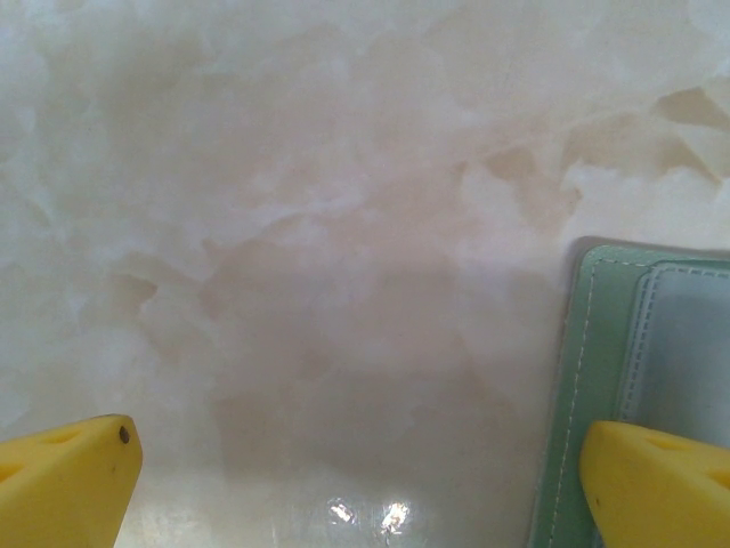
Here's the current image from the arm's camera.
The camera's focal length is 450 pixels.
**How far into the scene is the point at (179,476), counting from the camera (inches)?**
4.5 in

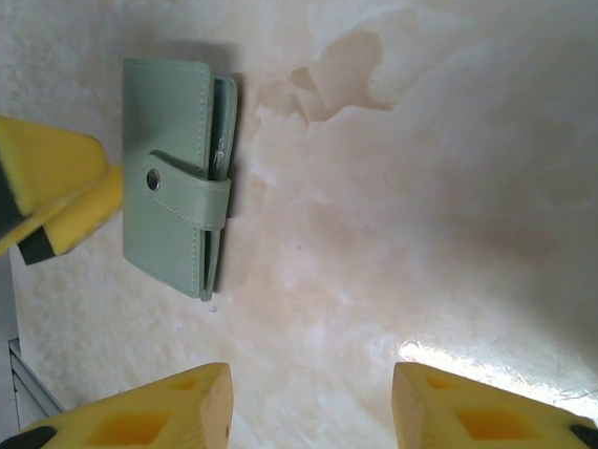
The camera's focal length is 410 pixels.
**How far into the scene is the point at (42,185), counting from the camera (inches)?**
5.6 in

